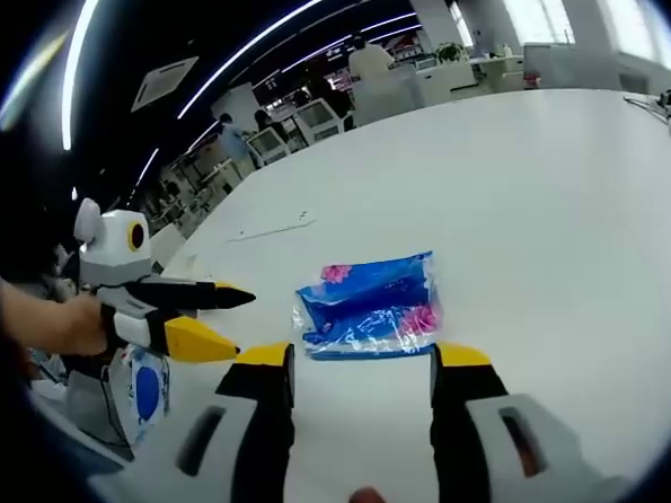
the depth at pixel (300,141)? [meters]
3.267 meters
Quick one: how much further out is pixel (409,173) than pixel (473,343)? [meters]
0.231 meters
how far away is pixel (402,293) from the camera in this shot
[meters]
0.195 meters
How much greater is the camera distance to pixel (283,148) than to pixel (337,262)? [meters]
2.491 meters
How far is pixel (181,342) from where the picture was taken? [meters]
0.116 meters
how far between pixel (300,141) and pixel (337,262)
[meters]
3.435 meters
